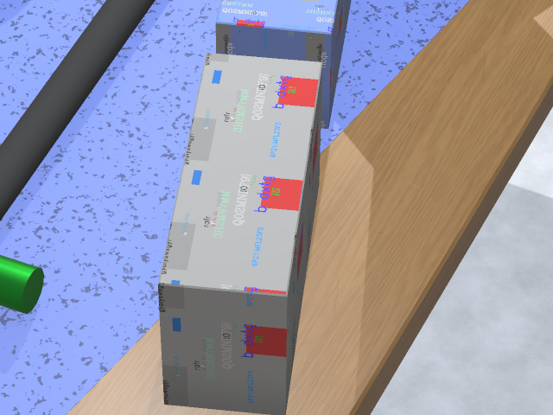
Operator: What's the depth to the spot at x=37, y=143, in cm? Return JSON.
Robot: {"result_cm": 123.3}
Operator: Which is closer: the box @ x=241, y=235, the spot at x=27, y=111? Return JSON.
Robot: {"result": "box @ x=241, y=235"}
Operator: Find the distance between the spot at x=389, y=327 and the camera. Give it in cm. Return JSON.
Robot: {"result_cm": 116.6}
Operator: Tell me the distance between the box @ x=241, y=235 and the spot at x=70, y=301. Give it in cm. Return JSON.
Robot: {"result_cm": 14.2}
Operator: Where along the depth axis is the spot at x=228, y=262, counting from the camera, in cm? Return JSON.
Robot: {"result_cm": 106.7}
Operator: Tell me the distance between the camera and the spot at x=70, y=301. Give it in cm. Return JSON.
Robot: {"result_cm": 117.7}
